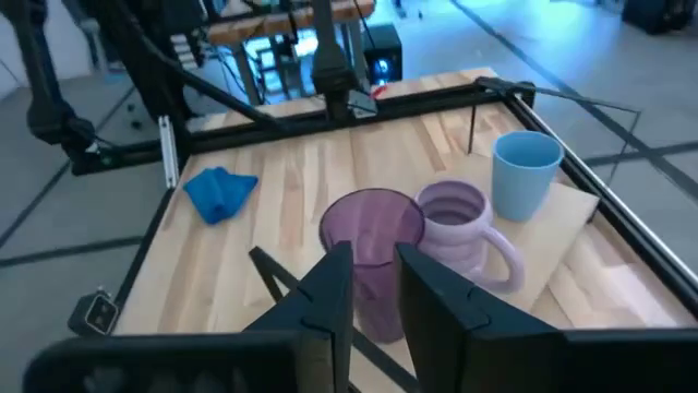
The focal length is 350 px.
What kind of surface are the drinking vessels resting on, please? A light wooden tabletop
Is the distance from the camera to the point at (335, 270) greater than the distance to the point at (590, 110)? No
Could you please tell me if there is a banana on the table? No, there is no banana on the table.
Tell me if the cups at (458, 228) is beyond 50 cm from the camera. No
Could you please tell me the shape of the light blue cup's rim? The rim of the light blue cup is round.
